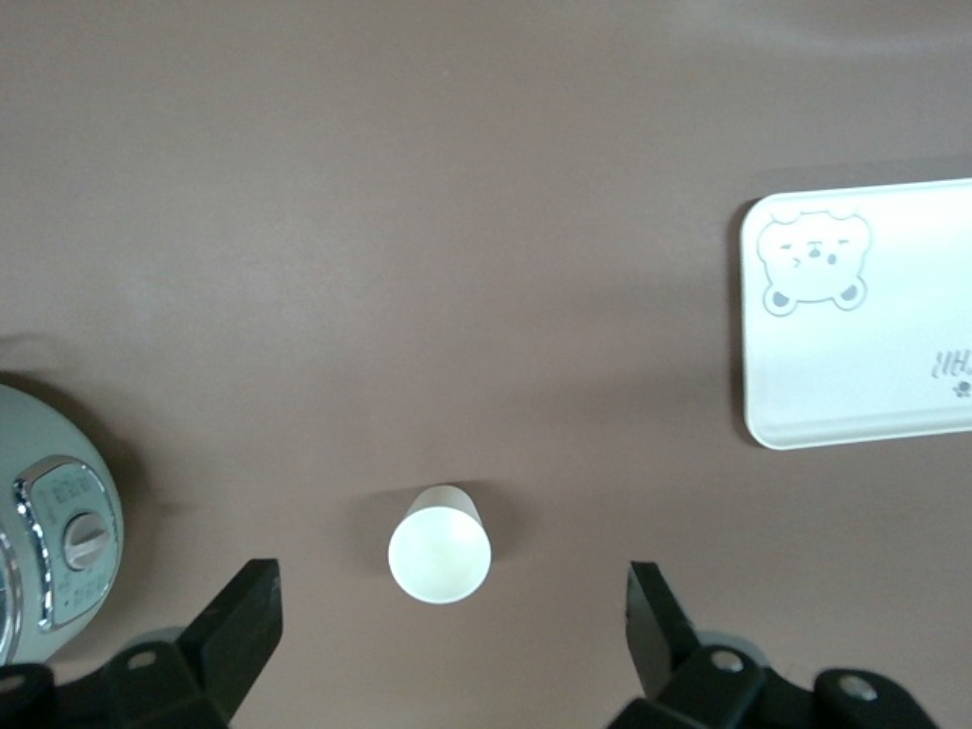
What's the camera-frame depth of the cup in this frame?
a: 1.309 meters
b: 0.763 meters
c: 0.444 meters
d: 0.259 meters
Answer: c: 0.444 meters
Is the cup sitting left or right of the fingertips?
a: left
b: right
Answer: a: left
